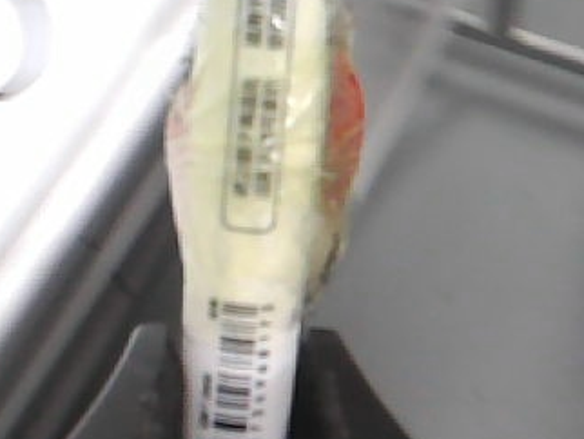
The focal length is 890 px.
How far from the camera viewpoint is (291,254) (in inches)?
4.02

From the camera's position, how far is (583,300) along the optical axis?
3.715 feet

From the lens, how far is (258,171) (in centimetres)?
9.8

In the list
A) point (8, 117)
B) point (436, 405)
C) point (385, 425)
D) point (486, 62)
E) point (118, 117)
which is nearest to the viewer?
point (385, 425)

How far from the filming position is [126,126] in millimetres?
316

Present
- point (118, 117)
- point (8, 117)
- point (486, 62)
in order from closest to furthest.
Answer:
point (8, 117) → point (118, 117) → point (486, 62)

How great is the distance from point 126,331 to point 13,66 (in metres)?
0.220

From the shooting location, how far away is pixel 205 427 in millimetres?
106

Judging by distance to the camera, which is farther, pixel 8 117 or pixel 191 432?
pixel 8 117

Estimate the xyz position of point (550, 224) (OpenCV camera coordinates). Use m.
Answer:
(0.332, 0.004, 1.184)

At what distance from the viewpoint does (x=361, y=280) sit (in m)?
1.177

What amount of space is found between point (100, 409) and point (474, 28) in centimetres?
122.5

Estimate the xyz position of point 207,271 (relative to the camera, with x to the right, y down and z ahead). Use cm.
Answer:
(-1.0, 0.6, 10.2)

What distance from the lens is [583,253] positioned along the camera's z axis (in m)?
1.161

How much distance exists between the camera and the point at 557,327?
3.678ft

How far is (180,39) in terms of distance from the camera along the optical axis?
328 mm

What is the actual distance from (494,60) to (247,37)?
126.4cm

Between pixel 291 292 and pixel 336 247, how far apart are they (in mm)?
17

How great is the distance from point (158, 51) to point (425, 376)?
33.61 inches

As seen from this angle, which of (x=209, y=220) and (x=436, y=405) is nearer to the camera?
(x=209, y=220)

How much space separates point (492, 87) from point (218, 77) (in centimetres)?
123.7

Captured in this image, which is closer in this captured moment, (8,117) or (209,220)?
(209,220)

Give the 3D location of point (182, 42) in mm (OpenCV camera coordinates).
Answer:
(-41, -66, 329)
